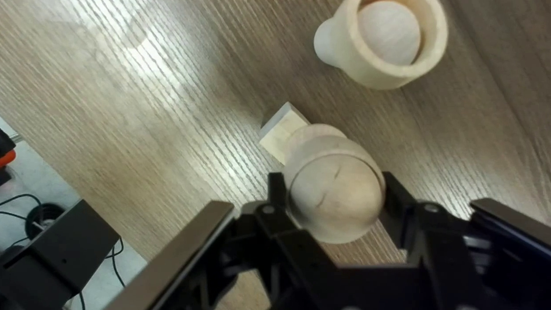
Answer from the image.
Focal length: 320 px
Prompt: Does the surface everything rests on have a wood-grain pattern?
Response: Yes, it does

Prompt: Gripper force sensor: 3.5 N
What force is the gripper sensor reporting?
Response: 3.5 N

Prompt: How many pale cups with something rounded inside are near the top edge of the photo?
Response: One

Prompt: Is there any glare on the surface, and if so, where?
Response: Yes, there is a bright patch of reflected light on the surface toward the upper left.

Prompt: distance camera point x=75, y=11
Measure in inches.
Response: 8 inches

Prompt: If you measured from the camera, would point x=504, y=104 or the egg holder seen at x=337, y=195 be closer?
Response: the egg holder seen at x=337, y=195

